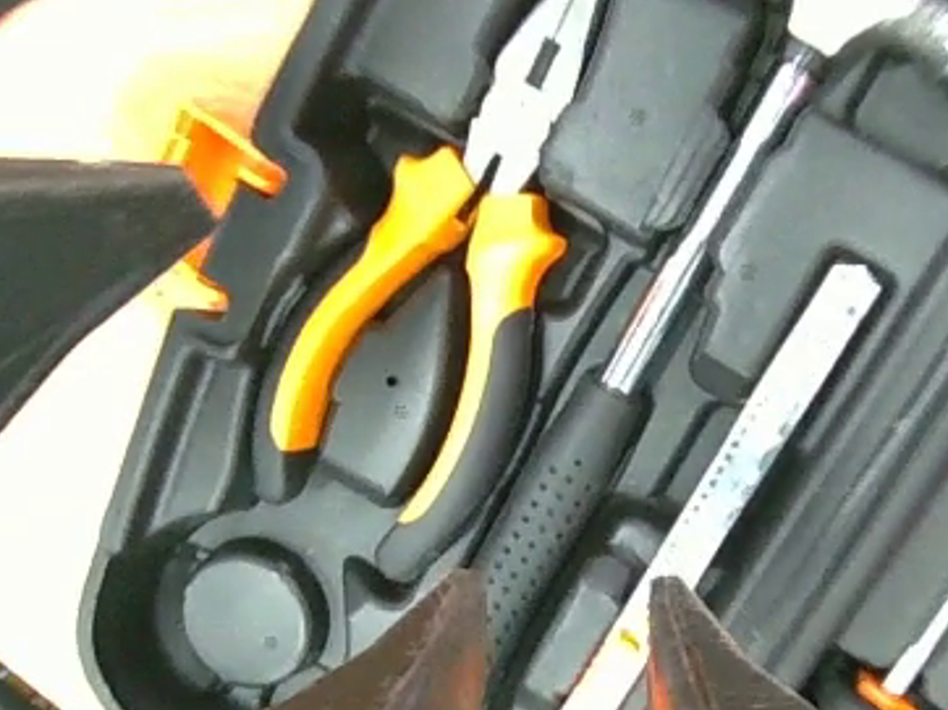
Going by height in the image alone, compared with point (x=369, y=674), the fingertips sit higher.
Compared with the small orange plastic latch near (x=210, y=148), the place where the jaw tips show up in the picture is lower.
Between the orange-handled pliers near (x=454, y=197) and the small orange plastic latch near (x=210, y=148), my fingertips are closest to the orange-handled pliers.
